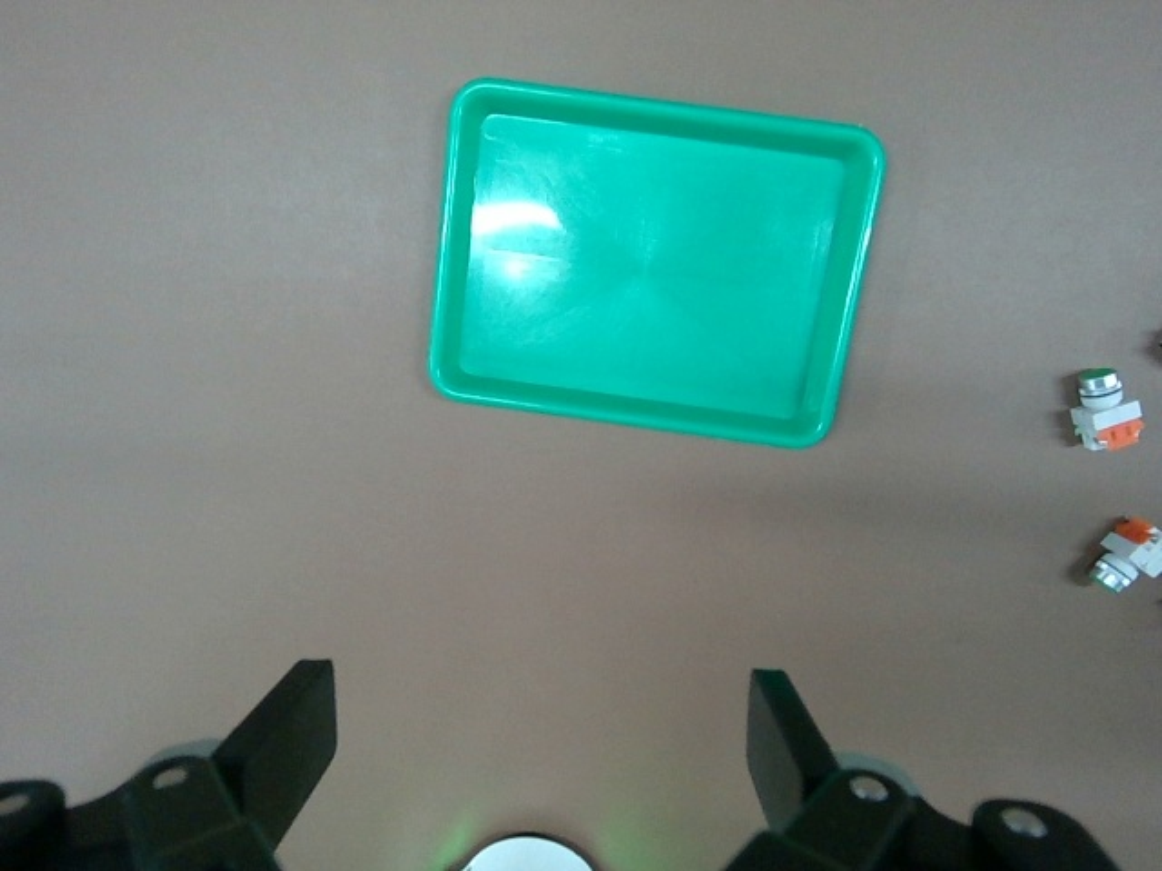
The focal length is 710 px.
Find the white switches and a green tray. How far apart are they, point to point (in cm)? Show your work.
White switches: at (1106, 409), depth ≈ 56.3 cm
Green tray: at (654, 262), depth ≈ 57.9 cm
Gap in the image plane ≈ 38.4 cm
Depth gap = 57.9 - 56.3 = 1.6 cm
Total distance = sqrt(gap in the image plane^2 + depth gap^2) = sqrt(38.4^2 + 1.6^2) = 38.4 cm
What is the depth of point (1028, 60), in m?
0.53
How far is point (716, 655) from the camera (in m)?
0.65
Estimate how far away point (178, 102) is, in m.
0.57
